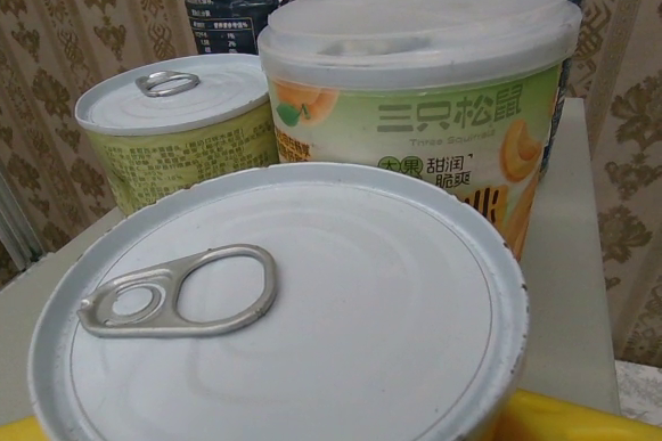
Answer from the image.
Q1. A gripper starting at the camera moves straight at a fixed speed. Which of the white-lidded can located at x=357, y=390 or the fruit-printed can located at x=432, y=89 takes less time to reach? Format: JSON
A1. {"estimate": "the white-lidded can"}

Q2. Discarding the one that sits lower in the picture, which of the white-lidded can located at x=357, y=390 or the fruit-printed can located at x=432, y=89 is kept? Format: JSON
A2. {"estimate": "the fruit-printed can"}

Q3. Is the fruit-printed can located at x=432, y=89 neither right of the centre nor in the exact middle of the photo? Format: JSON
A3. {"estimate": "no"}

